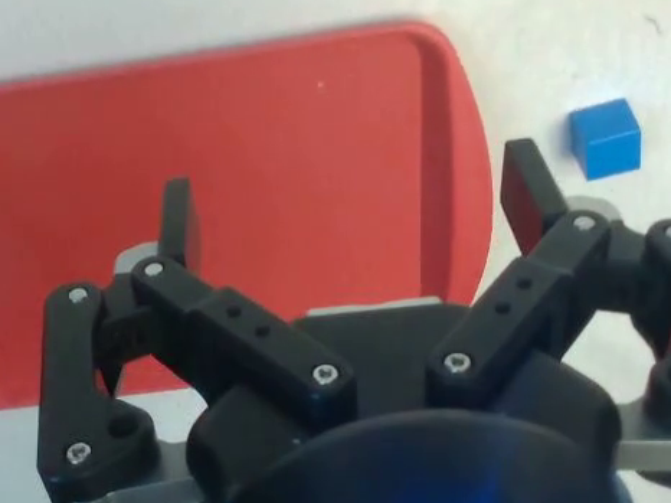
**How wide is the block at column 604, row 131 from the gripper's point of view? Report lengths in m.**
0.037 m.

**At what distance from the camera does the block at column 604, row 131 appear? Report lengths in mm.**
474 mm.

